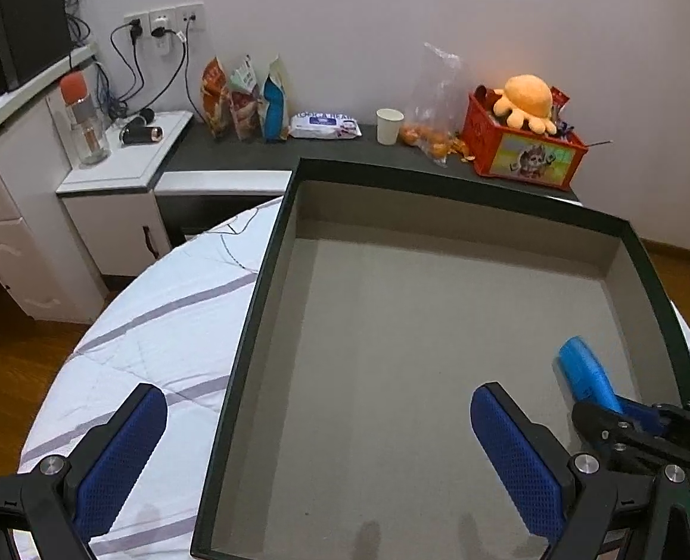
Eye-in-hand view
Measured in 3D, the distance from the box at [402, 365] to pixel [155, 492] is 155 millimeters.
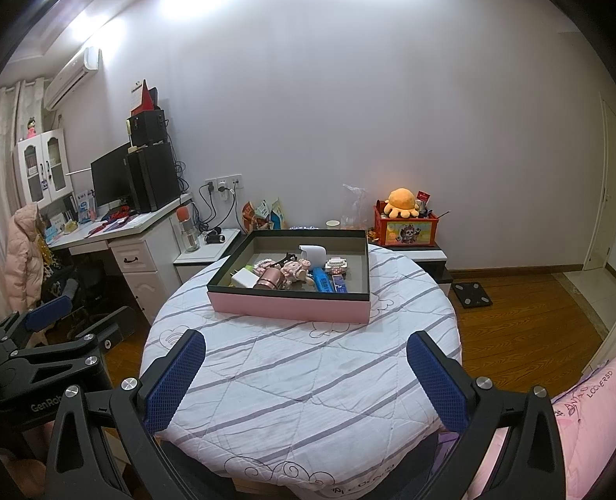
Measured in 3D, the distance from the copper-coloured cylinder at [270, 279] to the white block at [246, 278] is 57 millimeters.
